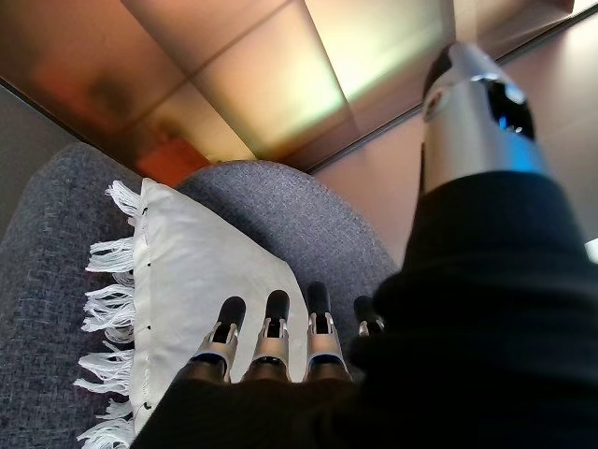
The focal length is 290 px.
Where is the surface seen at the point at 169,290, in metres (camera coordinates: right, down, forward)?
(-0.155, 0.077, 0.349)

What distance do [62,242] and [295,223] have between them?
1.543ft

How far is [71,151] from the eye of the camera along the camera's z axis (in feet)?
1.572

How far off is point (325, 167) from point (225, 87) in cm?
54.4

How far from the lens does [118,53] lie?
33.86 inches

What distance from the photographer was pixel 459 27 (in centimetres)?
100.1

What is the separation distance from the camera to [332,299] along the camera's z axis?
30.31 inches

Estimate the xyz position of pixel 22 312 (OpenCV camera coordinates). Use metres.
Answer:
(-0.316, 0.099, 0.327)

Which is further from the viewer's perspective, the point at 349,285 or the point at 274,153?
the point at 274,153

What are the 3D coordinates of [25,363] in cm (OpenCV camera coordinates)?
(-29.3, 14.7, 30.5)

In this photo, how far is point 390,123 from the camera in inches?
49.04

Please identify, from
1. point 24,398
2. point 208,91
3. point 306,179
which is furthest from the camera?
point 208,91

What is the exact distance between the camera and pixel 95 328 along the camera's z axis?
344 millimetres

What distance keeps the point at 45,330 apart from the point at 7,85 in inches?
36.59

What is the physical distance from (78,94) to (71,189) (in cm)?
69.5

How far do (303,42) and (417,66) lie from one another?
0.449m

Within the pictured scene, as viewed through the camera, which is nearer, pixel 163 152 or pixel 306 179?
pixel 306 179

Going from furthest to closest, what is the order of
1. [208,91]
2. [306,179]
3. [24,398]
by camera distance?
1. [208,91]
2. [306,179]
3. [24,398]

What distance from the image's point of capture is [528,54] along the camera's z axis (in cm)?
106.7

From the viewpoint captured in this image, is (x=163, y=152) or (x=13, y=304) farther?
(x=163, y=152)

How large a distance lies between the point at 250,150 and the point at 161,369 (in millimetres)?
1008

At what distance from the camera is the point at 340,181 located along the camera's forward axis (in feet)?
4.115

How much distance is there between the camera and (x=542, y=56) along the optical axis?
1038mm
